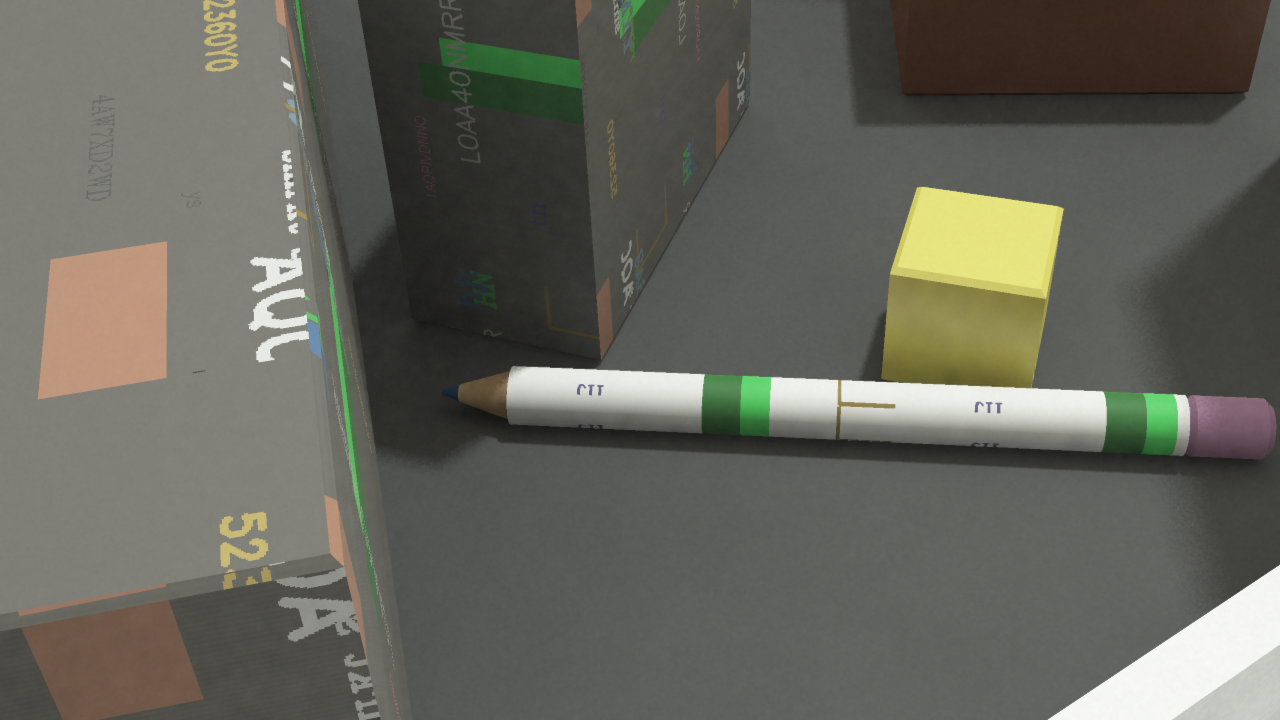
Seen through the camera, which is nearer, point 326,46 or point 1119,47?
point 1119,47

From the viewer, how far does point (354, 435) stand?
16.6 centimetres

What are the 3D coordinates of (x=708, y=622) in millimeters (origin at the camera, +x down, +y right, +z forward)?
(32, 8, 199)

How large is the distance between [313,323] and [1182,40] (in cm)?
19.2

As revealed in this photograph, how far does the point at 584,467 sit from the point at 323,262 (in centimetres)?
6.6

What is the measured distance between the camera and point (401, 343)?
9.50 inches

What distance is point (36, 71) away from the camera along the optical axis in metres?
0.166

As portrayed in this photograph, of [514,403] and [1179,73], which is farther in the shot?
[1179,73]

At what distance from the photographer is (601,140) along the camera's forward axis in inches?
8.51

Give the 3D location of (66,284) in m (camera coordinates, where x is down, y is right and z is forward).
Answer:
(-0.006, -0.049, 0.139)

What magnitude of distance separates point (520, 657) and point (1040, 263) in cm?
8.6

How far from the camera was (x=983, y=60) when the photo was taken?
28.0 centimetres

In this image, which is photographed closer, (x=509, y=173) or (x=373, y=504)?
(x=373, y=504)

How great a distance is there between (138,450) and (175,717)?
2.0cm

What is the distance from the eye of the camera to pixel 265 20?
172mm

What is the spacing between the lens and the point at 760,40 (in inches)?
11.92

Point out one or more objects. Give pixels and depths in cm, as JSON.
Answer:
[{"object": "cube", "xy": [970, 290], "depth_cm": 21.5}]

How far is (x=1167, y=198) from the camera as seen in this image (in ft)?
0.856
